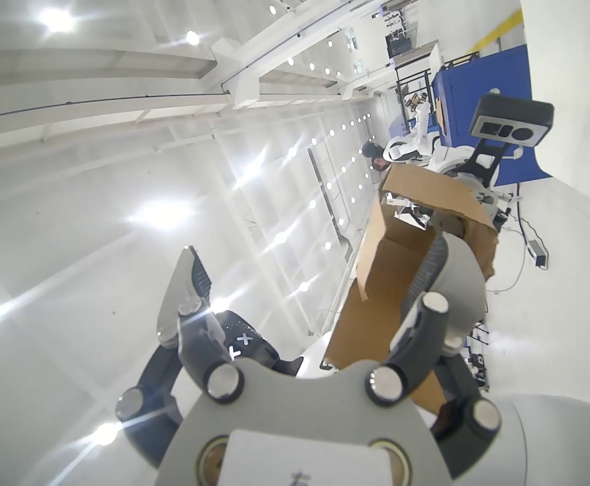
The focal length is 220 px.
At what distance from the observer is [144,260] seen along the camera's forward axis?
11.105 ft

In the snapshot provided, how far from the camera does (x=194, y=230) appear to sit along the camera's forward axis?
3919 mm

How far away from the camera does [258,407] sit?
55mm

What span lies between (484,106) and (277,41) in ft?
18.803

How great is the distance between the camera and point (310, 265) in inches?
216.79

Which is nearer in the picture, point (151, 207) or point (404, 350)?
point (404, 350)

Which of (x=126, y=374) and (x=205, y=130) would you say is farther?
(x=205, y=130)

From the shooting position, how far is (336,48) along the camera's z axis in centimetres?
639.2

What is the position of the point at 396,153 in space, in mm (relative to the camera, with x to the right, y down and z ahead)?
(898, -781, 2118)

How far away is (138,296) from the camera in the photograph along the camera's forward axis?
3.272 meters

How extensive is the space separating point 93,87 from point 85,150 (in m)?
0.945

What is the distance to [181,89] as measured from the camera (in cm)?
394.6

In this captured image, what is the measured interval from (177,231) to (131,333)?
171.5cm

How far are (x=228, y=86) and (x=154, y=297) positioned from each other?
14.538ft

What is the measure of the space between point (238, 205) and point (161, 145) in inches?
68.01

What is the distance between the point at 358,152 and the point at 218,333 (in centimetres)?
841.1

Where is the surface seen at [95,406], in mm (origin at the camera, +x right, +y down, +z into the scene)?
(-2885, 2365, 2689)

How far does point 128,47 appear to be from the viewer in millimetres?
3030

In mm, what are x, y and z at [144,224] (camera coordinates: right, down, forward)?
(-2566, -171, 3452)

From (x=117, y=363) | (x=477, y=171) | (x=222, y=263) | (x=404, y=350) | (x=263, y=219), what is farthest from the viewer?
(x=263, y=219)

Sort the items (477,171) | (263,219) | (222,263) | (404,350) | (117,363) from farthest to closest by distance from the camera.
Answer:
1. (263,219)
2. (222,263)
3. (117,363)
4. (477,171)
5. (404,350)

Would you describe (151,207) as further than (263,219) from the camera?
No

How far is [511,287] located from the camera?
261.2cm
